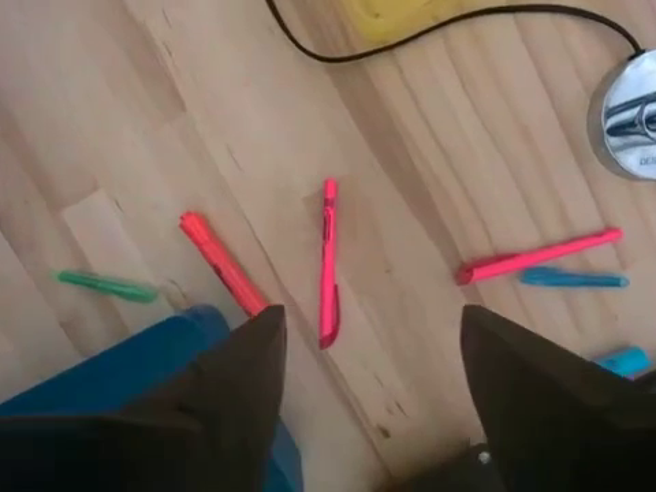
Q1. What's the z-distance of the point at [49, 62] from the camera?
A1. Approx. 347 mm.

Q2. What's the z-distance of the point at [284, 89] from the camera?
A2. Approx. 348 mm.

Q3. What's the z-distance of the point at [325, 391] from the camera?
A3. Approx. 377 mm.

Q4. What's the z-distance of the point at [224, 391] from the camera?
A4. Approx. 64 mm.

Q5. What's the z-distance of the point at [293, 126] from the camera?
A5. Approx. 351 mm.

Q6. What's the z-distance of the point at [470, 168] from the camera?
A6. Approx. 353 mm.

